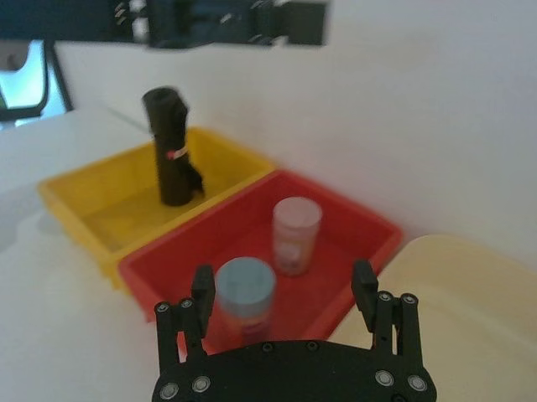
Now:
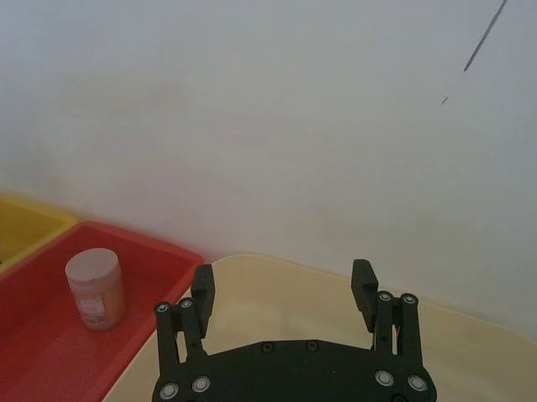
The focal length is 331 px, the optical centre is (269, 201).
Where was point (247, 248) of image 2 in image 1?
[452, 231]
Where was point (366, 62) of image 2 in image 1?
out of view
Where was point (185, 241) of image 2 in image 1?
[377, 209]
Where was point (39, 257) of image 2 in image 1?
[246, 195]
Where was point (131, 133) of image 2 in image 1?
[354, 86]
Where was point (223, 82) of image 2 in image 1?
[501, 31]
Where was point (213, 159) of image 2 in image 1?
[447, 125]
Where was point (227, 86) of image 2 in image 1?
[505, 37]
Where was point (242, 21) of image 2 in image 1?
out of view
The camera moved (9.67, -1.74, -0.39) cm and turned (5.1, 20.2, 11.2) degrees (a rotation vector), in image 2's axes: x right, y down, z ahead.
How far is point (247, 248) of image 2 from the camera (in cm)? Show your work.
Match in image 1: (452, 231)
Lens distortion: small
With the camera's turn undone = (452, 231) rotated by (-5.1, -20.2, -11.2) degrees = (326, 234)
Disparity in x = 326 - 247 = 79 px
Pixels from centre = 326 - 269 = 57 px
Depth = (focal length · move right - pixels from centre · move ahead) / disparity = (331 · 9.67 - 57 · (-0.39)) / 79 = (3200.77 - (-22.23)) / 79 = 3223 / 79 = 40.8 cm
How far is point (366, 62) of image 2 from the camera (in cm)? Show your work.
Match in image 1: out of view, so can't triangulate
Depth ≈ 26.4 cm
